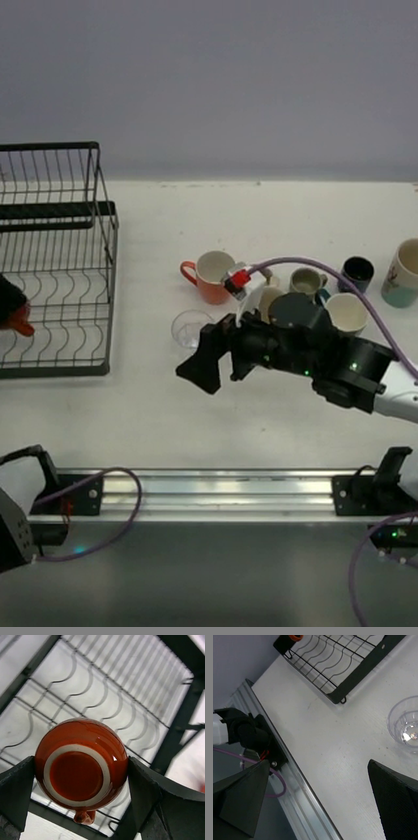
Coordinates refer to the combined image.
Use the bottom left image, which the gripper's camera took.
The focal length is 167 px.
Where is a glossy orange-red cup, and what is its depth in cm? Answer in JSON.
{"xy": [81, 763], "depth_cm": 12.4}
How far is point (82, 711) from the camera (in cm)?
30.9
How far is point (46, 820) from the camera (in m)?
0.287
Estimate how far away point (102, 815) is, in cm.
32.2
